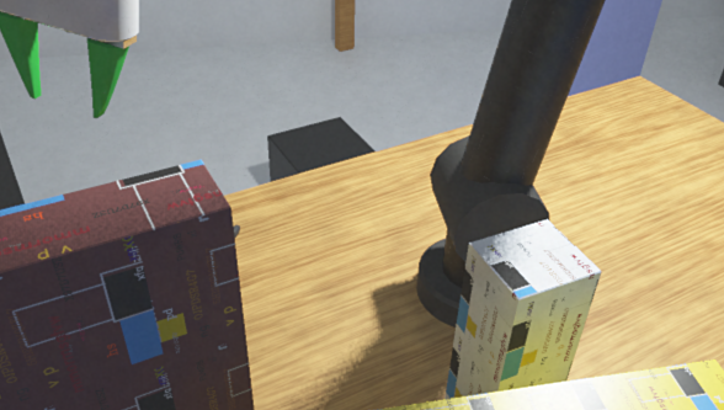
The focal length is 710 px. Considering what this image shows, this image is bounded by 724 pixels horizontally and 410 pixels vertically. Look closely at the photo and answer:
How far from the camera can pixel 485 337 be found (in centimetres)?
52.0

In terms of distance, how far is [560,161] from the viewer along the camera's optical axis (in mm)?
959

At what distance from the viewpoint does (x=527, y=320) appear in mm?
483

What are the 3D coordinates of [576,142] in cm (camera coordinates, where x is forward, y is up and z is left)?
(99.9, 8.8, -30.2)

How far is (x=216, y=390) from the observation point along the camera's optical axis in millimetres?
468

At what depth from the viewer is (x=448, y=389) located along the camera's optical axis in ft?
1.99

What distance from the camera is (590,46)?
240.6cm

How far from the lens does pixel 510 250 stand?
0.50 m

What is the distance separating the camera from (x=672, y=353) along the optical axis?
2.277 ft

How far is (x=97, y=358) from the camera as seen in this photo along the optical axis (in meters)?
0.40

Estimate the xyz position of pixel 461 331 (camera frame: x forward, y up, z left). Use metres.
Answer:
(0.556, -0.100, -0.078)

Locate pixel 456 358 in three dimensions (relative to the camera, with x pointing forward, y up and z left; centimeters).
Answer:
(57.6, -12.6, -7.7)
